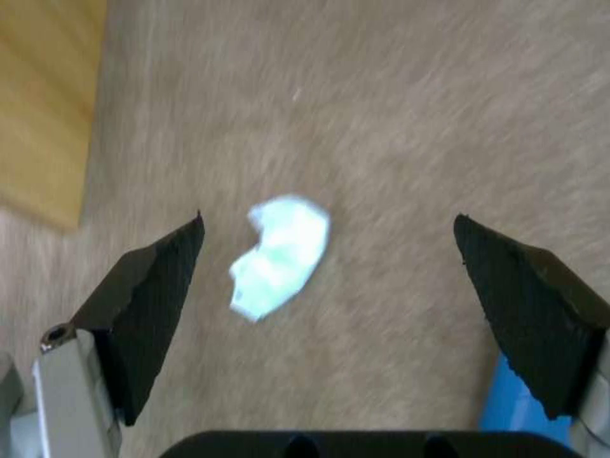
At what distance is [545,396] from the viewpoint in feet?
0.269

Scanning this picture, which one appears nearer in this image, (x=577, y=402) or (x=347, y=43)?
(x=577, y=402)

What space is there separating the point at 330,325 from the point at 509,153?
204 mm

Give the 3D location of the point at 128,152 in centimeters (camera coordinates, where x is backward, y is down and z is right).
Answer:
(-35.0, -6.6, -19.8)

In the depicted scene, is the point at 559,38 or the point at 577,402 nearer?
the point at 577,402

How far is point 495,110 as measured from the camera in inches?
11.64

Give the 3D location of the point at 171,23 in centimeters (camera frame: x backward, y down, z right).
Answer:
(-38.7, -19.5, -16.5)

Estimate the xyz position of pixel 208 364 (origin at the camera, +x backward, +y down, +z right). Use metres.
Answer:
(-0.280, 0.091, -0.086)

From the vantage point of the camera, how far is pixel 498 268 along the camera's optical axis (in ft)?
0.326

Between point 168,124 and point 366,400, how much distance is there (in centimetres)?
29.9

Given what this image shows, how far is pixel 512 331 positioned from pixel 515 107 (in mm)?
268

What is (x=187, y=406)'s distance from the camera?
0.275 metres

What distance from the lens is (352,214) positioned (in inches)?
11.53

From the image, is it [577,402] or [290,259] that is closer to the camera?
[577,402]

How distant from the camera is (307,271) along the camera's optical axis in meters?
0.280

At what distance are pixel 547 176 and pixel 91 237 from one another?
1.483 feet

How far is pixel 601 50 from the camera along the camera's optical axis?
0.294m

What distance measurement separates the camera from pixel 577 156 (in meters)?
0.274

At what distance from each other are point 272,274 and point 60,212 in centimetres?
25.5

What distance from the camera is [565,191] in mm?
268

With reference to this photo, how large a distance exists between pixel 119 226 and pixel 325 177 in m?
0.221
